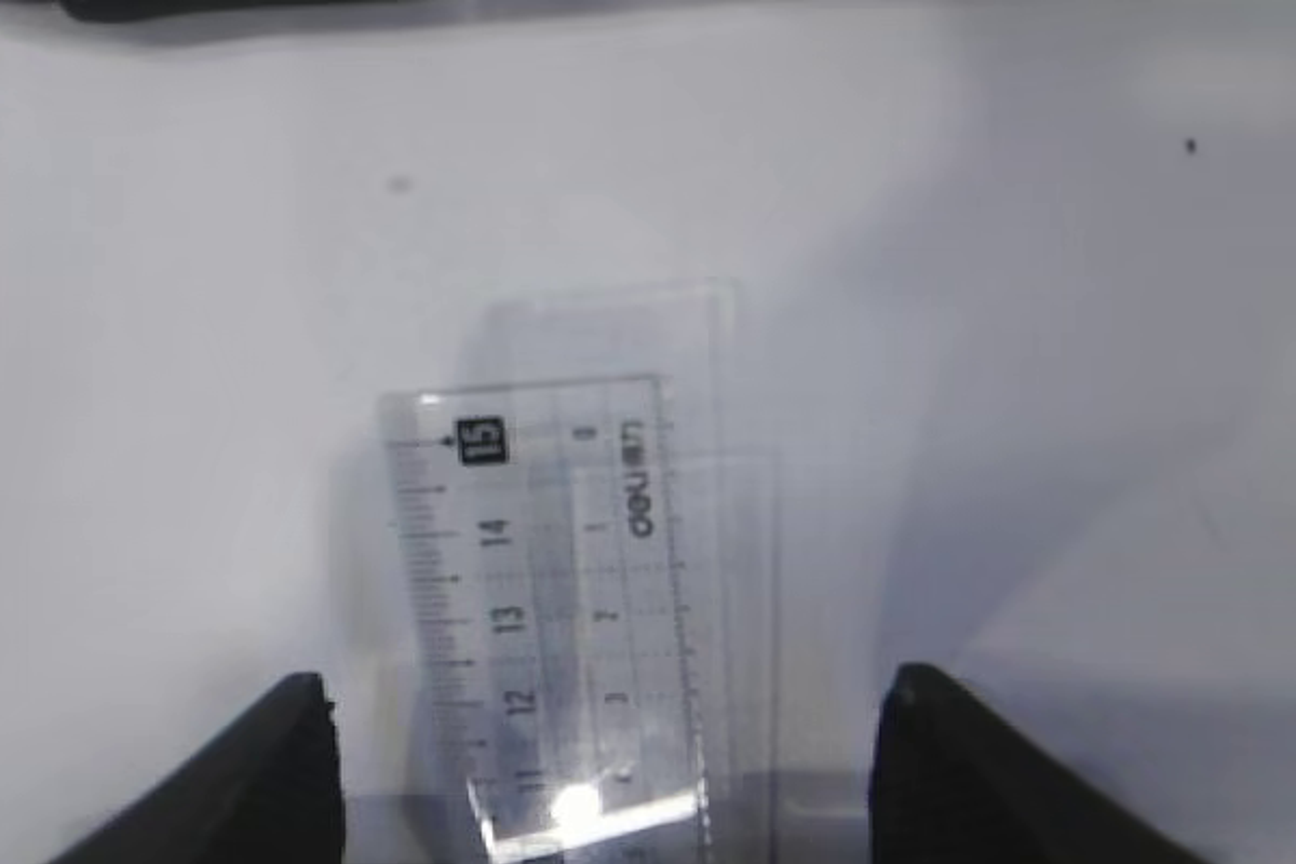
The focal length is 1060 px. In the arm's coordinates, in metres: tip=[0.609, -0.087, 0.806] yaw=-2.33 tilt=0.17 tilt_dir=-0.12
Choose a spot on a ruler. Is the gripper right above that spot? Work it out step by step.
Ruler: pixel (562, 649)
Where the gripper would land: (598, 699)
Offset right in the image: about -0.003 m
Offset up in the image: about 0.009 m
Image right, in the arm's axes = (cos(yaw), sin(yaw)) = (cos(-2.33), sin(-2.33)) = (-0.688, -0.725)
Image up, in the arm's axes = (-sin(yaw), cos(yaw)) = (0.725, -0.688)
Move = offset right * image right + offset up * image up = -0.003 * (-0.688, -0.725) + 0.009 * (0.725, -0.688) = (0.009, -0.004) m
New position = tip + move = (0.609, -0.087) + (0.009, -0.004) = (0.618, -0.091) m
Length of the move = sqrt(0.009^2 + (-0.004)^2) = 0.010 m
Lined up (within 0.02 m)? 0.010 < 0.02, so yes
